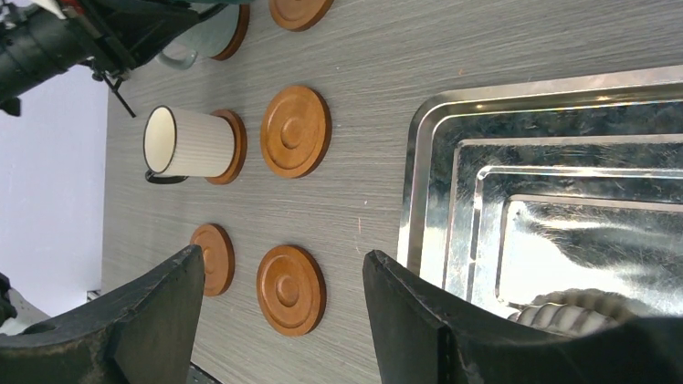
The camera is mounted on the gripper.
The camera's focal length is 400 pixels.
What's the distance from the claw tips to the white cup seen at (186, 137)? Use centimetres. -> Approx. 37.6 cm
